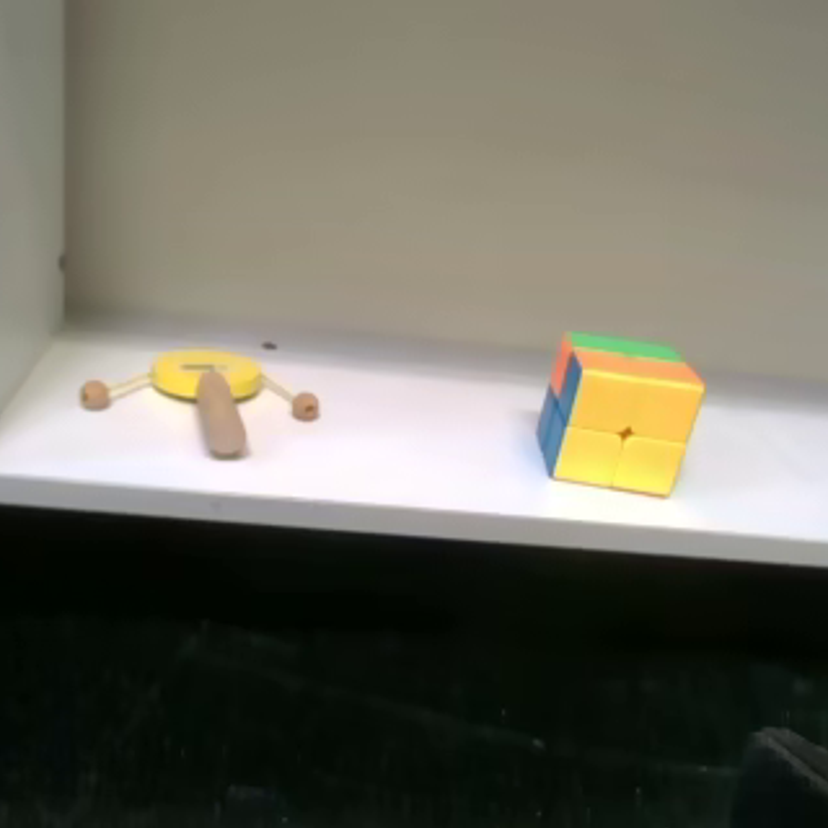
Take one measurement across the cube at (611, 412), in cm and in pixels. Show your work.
Actual size ≈ 6.1 cm
Opposite edges: (543, 401), (691, 425)
Apparent size = √((691 − 543)² + (425 − 401)²) = 150 px
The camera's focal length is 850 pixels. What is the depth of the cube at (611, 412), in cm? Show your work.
Depth = focal length × actual size ÷ apparent size = 850 × 6.1 ÷ 150 = 34.6 cm
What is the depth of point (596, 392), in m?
0.324
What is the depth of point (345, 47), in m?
0.409
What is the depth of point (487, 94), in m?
0.423
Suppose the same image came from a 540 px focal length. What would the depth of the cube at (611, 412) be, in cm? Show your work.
Depth = focal length × actual size ÷ apparent size = 540 × 6.1 ÷ 150 = 22.0 cm
